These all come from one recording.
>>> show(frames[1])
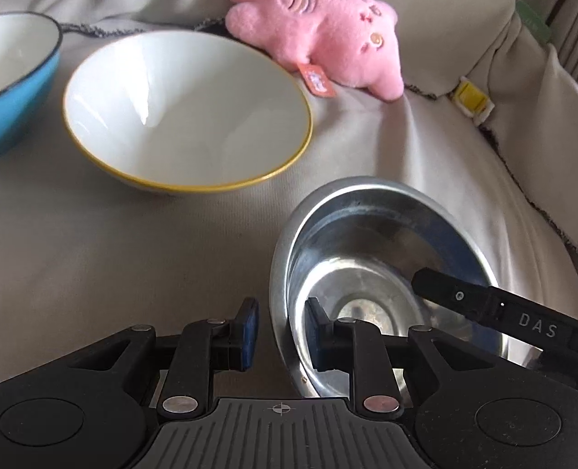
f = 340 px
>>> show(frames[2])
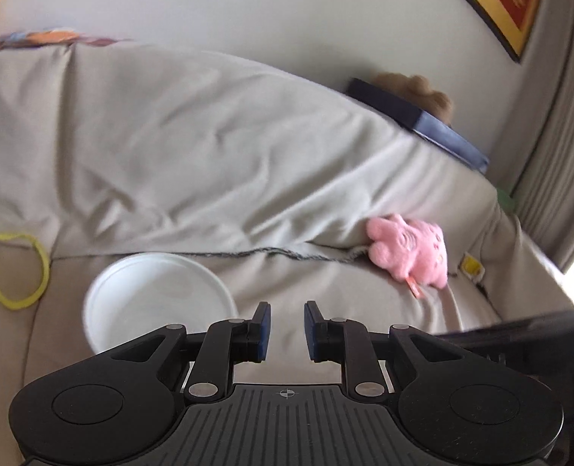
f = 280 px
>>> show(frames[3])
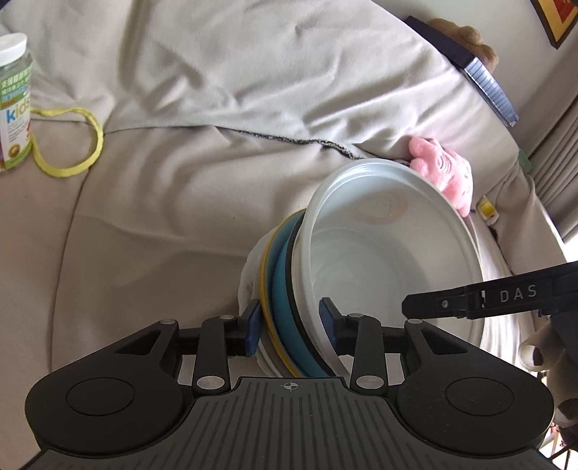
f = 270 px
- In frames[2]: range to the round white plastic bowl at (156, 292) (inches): 11.0
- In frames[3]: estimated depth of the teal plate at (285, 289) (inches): 4.5
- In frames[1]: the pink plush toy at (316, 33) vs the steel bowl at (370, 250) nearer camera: steel bowl
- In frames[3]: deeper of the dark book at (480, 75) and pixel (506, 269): pixel (506, 269)
